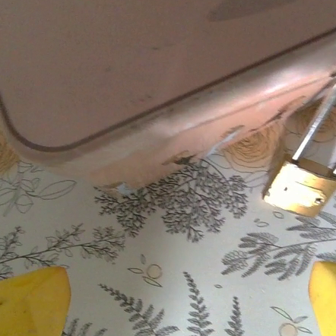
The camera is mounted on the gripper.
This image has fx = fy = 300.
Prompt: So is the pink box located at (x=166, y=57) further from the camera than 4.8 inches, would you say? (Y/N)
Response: N

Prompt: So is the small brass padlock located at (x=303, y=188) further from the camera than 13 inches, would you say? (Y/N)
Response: N

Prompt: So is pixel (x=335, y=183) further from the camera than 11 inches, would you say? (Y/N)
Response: N

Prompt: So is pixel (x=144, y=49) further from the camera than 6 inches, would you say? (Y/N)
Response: N

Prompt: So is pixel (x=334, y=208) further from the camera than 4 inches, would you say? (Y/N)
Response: Y

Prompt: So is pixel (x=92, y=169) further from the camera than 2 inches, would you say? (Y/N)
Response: Y

